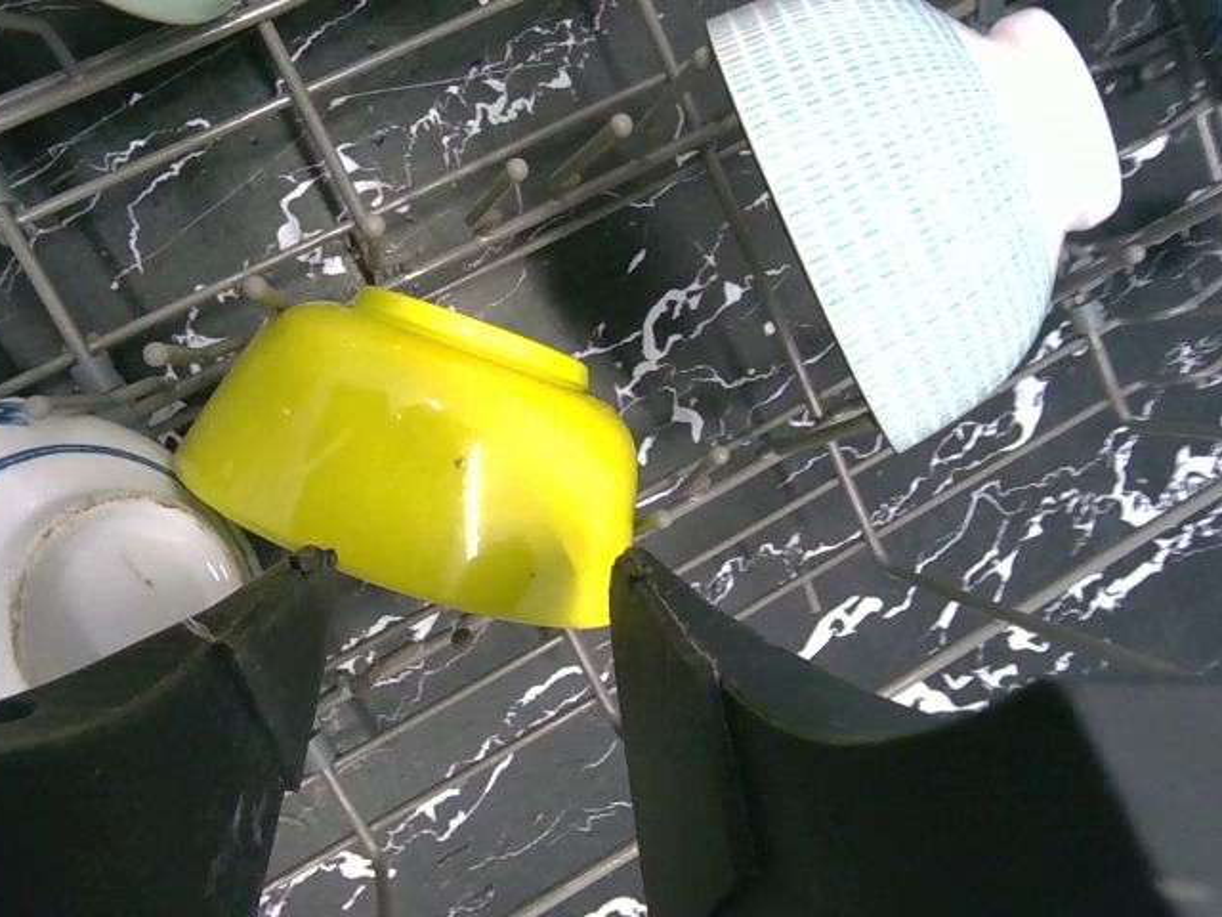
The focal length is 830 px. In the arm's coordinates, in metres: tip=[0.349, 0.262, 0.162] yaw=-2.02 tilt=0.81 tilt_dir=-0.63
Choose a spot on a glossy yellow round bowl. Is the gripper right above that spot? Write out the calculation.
Glossy yellow round bowl: at (403, 438)
Spot straight below the gripper: (460, 557)
Offset right in the picture ~ -0.010 m
Offset up in the picture ~ 0.022 m
Picture right, in the arm's axes = (cos(yaw), sin(yaw)) = (cos(-2.02), sin(-2.02)) = (-0.434, -0.901)
Picture up, in the arm's axes = (-sin(yaw), cos(yaw)) = (0.901, -0.434)
Move = offset right * picture right + offset up * picture up = -0.010 * (-0.434, -0.901) + 0.022 * (0.901, -0.434) = (0.024, -0.001) m
Target = tip + move = (0.349, 0.262) + (0.024, -0.001) = (0.373, 0.261) m
Length of the move = sqrt(0.024**2 + (-0.001)**2) = 0.024 m
Lined up (within 0.02 m)? 0.024 >= 0.02, so no
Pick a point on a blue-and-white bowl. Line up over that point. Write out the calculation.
Blue-and-white bowl: at (27, 549)
Spot straight below the gripper: (460, 557)
Offset right in the picture ~ -0.074 m
Offset up in the picture ~ 0.004 m
Picture right, in the arm's axes = (cos(yaw), sin(yaw)) = (cos(-2.02), sin(-2.02)) = (-0.434, -0.901)
Picture up, in the arm's axes = (-sin(yaw), cos(yaw)) = (0.901, -0.434)
Move = offset right * picture right + offset up * picture up = -0.074 * (-0.434, -0.901) + 0.004 * (0.901, -0.434) = (0.036, 0.065) m
Target = tip + move = (0.349, 0.262) + (0.036, 0.065) = (0.385, 0.327) m
Length of the move = sqrt(0.036**2 + 0.065**2) = 0.074 m
Lined up before the move (within 0.02 m)? 0.074 >= 0.02, so no
